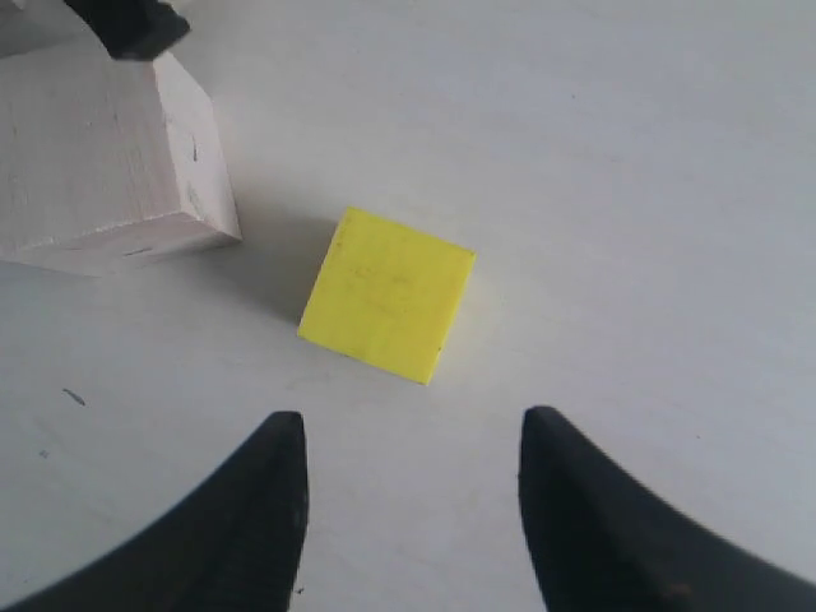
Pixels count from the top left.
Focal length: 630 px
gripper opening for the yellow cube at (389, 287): 6 cm
